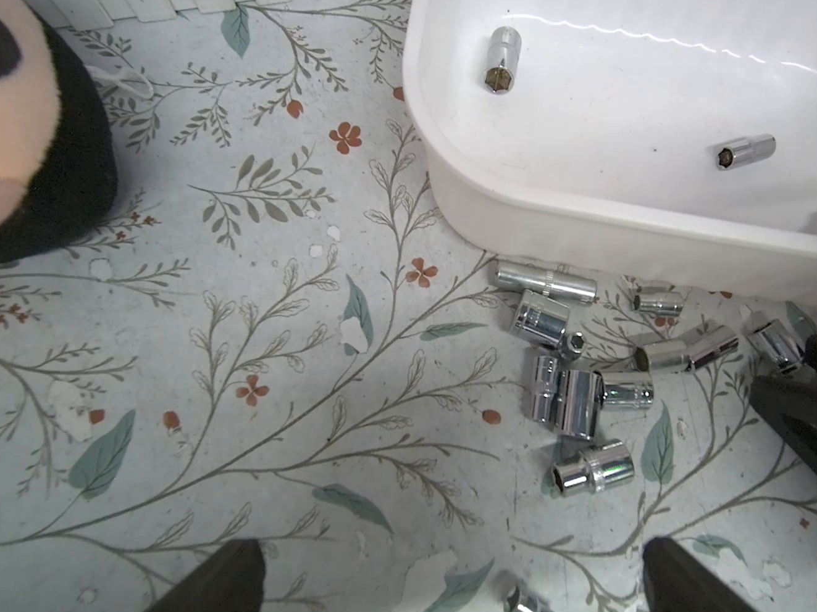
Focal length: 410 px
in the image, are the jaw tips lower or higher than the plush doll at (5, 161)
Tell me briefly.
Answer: In the image, the jaw tips appear lower than the plush doll at (5, 161).
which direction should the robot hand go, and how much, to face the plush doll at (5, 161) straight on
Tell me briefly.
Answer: Adjust 13.9 cm left and 7.3 cm up.
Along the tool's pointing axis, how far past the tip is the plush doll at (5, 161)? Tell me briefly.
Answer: Roughly 7.2 cm ahead of the tips.
